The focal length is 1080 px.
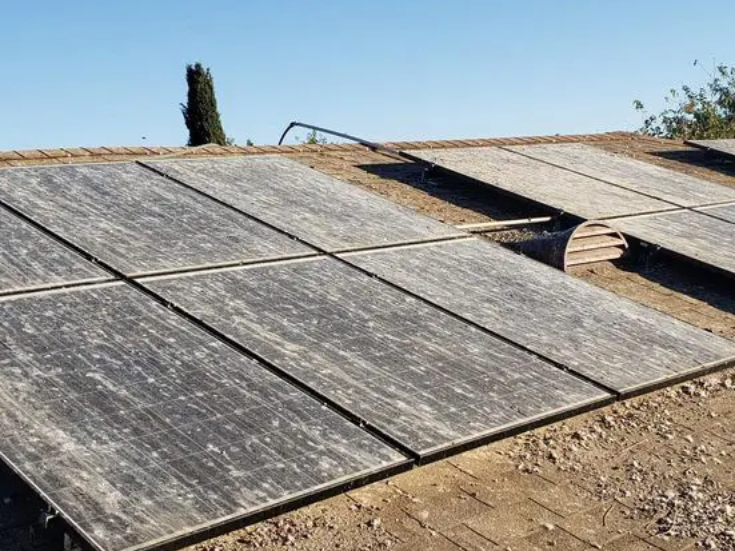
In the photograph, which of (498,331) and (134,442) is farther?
(498,331)

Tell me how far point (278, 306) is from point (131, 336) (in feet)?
4.41

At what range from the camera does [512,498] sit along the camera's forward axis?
268 inches

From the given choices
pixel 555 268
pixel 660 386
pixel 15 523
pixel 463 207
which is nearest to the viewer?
pixel 15 523

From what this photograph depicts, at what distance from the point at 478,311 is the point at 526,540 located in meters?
2.96

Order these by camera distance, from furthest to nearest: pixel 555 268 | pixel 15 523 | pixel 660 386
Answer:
1. pixel 555 268
2. pixel 660 386
3. pixel 15 523

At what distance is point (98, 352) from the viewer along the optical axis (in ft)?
22.4

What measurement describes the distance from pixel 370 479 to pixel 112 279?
9.91 feet

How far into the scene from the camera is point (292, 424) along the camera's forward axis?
251 inches

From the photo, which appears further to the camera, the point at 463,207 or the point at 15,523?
the point at 463,207

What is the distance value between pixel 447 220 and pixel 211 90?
1043 inches

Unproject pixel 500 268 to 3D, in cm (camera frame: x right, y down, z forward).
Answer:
(130, -6, 1040)

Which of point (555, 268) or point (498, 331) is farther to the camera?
point (555, 268)

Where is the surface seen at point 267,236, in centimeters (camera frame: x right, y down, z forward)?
(-90, -35, 983)

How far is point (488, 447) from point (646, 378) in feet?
5.28

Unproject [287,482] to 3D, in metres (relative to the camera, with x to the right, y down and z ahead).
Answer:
(-0.42, 1.10, 5.75)

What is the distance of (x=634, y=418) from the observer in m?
8.30

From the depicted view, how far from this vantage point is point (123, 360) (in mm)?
6786

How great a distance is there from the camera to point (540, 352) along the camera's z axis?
8.31 m

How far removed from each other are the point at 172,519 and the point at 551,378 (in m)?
3.47

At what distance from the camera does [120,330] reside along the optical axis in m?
7.22

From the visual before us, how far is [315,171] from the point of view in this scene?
1338cm

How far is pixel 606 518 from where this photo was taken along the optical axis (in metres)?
6.69
